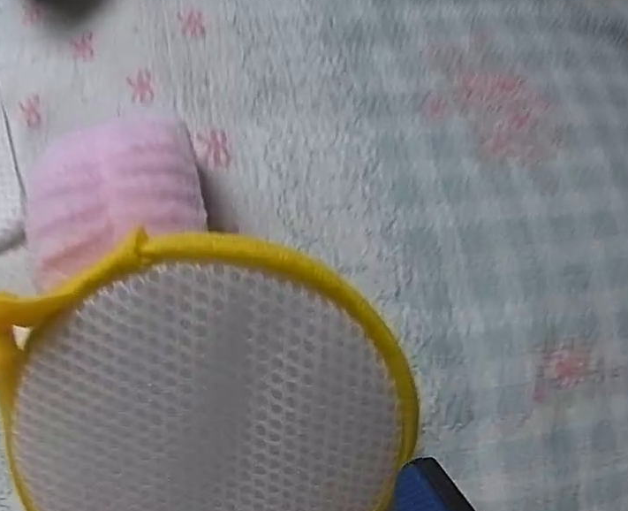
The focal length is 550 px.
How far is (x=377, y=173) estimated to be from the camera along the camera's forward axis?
7.32 inches

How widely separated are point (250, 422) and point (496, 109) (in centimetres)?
14.7

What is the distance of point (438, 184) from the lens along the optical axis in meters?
0.185

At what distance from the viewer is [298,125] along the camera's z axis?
0.627 feet

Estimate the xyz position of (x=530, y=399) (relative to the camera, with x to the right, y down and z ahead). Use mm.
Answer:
(73, 44, 164)

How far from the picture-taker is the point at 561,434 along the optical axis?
16.1 centimetres

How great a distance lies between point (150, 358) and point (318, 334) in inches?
1.50

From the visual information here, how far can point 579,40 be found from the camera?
20.7 cm

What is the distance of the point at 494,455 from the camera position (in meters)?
0.159

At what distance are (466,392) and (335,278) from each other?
71mm

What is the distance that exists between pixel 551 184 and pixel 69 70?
0.633ft

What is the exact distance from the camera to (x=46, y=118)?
0.629 ft

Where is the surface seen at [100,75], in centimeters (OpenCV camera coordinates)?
(-8.2, -7.4, 19.8)

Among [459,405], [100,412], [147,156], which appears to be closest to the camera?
[100,412]

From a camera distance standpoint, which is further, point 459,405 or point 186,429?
point 459,405

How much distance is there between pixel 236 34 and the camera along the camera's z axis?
20.3cm

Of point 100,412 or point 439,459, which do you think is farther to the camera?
point 439,459
